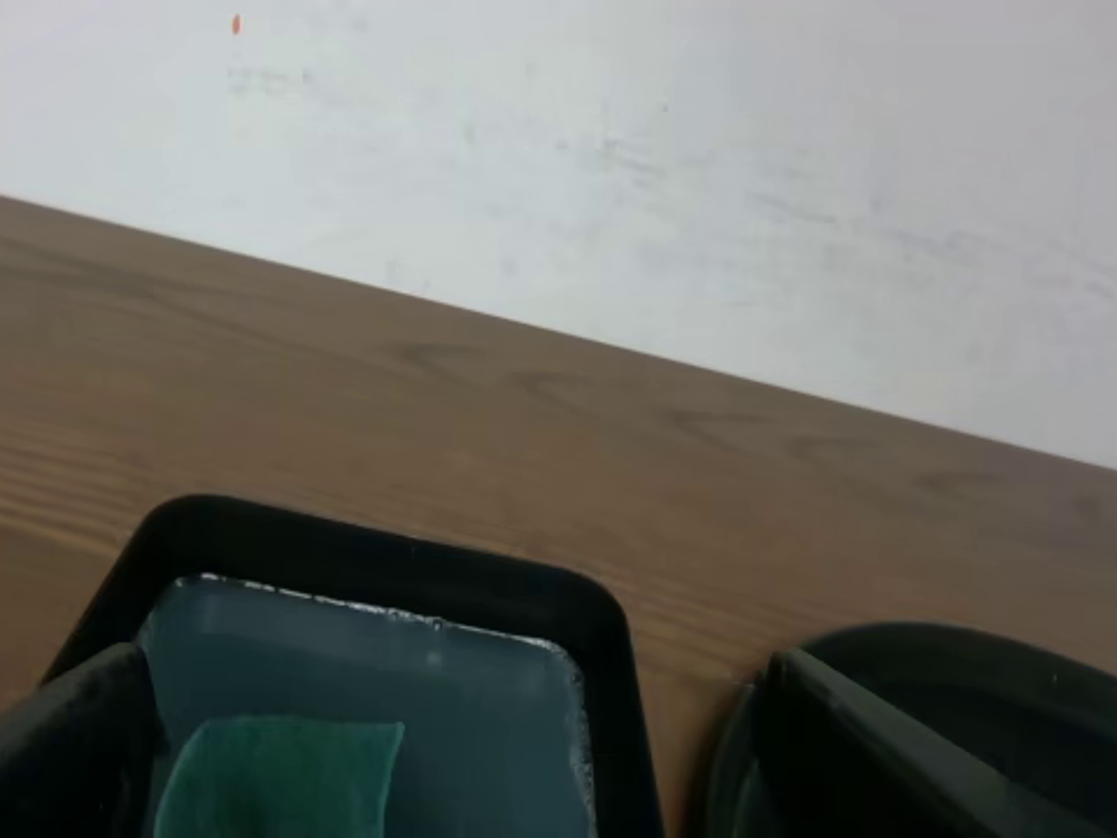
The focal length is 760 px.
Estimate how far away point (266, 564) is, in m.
0.307
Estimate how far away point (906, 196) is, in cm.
53.8
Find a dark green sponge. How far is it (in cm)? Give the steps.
Location: (278, 778)
Opposite edges: (171, 777), (389, 777)
Size in the image = 389 - 171 = 218 px
Physical size ≈ 6.3 cm
Distance = focal length * physical size / size in the image = 760 * 6.3 / 218 = 22.0 cm
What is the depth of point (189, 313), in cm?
50.4
